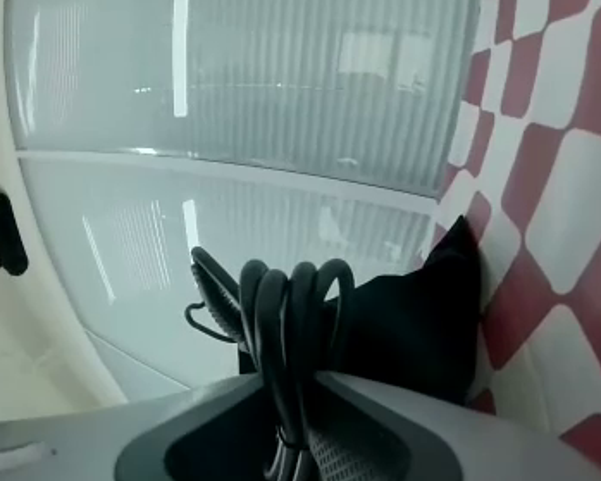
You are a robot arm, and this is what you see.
deeper object, the point at <467, 80> vs the point at <221, 83>: The point at <221, 83>.
Euclidean distance the point at <384, 268> to the point at <221, 83>: 51.3cm.
the point at <131, 219> distance to camera: 70.5cm.
camera depth of the point at <298, 71>: 42.2cm.
the point at <298, 166> depth: 50.7cm.
closest to lens, the point at <169, 347> or the point at <384, 268>: The point at <384, 268>.
point-to-point distance the point at <169, 347>–the point at <298, 71>: 109.3cm.
the point at <131, 219> to the point at <467, 80> dist: 87.5cm.
